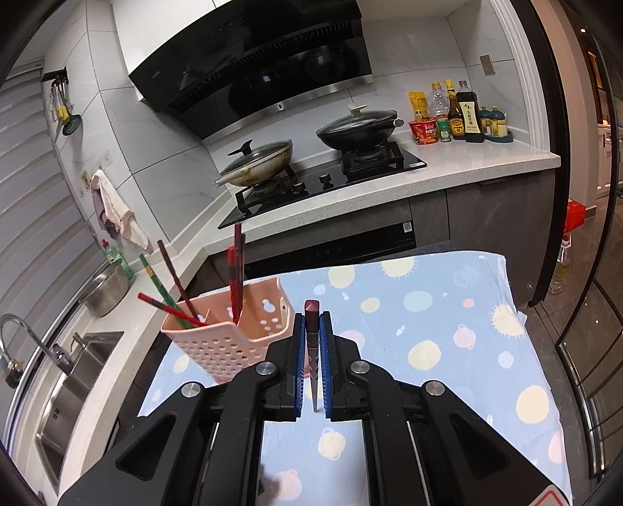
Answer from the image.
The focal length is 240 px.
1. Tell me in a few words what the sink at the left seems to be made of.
Stainless steel
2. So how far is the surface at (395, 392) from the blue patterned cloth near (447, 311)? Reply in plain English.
Estimated: 32 centimeters.
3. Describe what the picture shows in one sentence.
A black gripper holds a slim object with a dark red end above a table with a light blue patterned cloth and a pink basket, in a kitchen with a stove, a sink and bottles on the counter.
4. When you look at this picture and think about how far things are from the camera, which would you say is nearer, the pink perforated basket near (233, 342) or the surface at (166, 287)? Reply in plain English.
That's the pink perforated basket near (233, 342).
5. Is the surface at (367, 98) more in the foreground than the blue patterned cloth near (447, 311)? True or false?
False.
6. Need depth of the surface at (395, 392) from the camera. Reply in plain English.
I'd say 6 centimeters.
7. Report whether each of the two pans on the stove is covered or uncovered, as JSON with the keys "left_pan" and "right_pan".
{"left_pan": "covered", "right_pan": "covered"}
